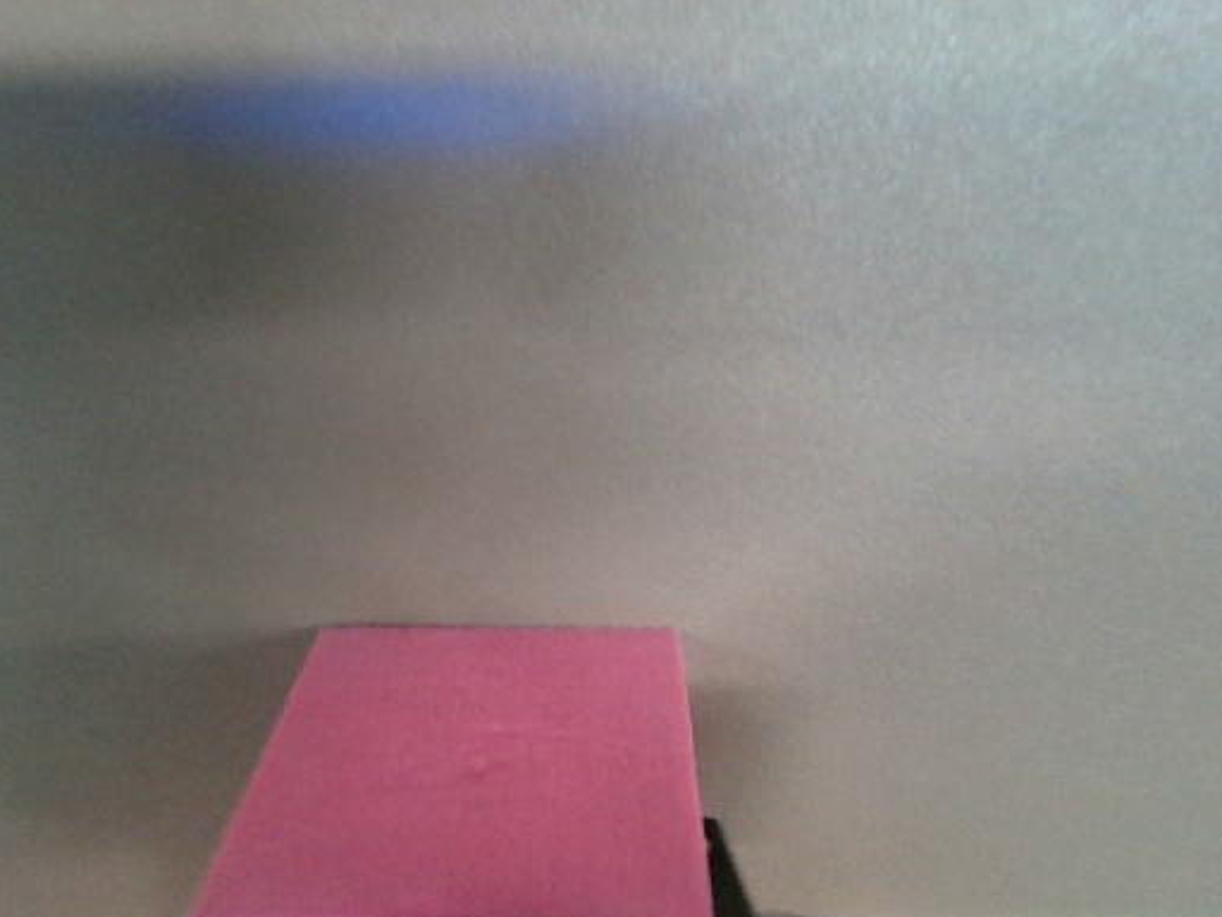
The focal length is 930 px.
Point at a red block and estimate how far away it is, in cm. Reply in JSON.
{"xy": [459, 889], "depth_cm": 10.8}
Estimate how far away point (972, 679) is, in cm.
15.2
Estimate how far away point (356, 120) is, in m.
0.12
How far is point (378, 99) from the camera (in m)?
0.12
